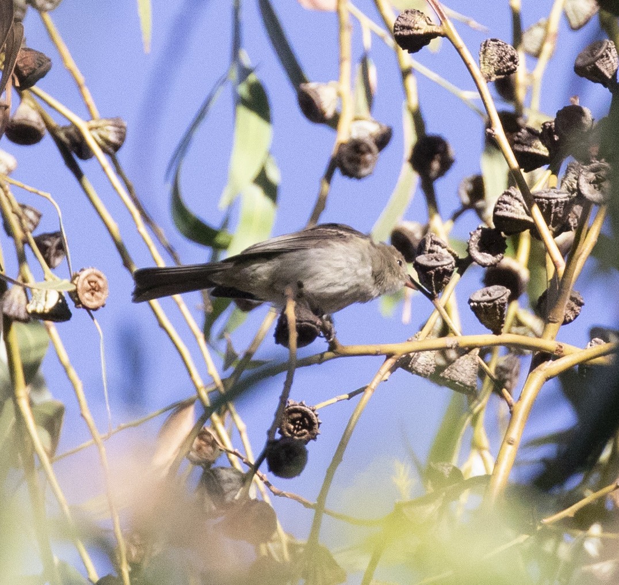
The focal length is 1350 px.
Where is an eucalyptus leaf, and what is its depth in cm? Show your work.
Pixel: (247, 138)
Opposite edges: (226, 206), (255, 74)
Size in the image = √((255 − 226)² + (206 − 74)²) = 135 px
Physical size ≈ 6.1 cm
Distance from the camera = focal length × physical size ÷ size in the image = 1350 × 6.1 ÷ 135 = 61.0 cm
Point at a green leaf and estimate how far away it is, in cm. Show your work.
Pixel: (401, 185)
Opposite edges: (383, 241), (405, 103)
Size in the image = √((405 − 383)² + (241 − 103)²) = 140 px
Physical size ≈ 6.1 cm
Distance from the camera = focal length × physical size ÷ size in the image = 1350 × 6.1 ÷ 140 = 58.8 cm
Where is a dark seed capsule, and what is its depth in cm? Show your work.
Pixel: (415, 30)
Opposite edges: (393, 27), (443, 33)
Size in the image = √((443 − 393)² + (33 − 27)²) = 50 px
Physical size ≈ 1.7 cm
Distance from the camera = focal length × physical size ÷ size in the image = 1350 × 1.7 ÷ 50 = 45.9 cm
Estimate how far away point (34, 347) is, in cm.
51.5
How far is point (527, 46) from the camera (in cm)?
56.6
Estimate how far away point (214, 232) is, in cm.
59.3
